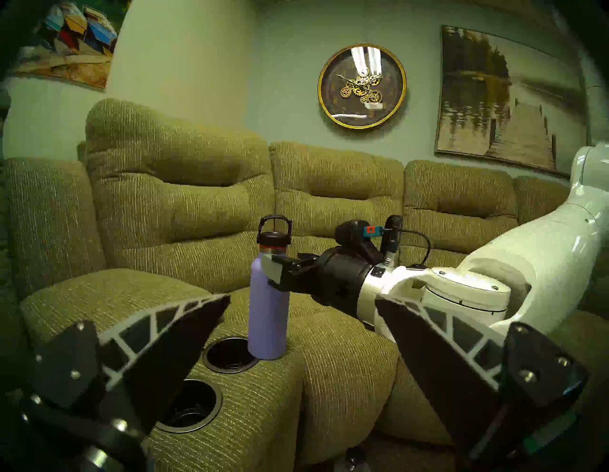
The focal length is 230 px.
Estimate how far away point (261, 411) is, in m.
0.303
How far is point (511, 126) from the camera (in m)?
1.211
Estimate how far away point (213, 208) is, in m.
0.823
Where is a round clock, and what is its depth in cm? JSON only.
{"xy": [362, 79], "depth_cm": 145.7}
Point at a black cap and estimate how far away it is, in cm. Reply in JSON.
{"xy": [267, 238], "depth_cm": 37.4}
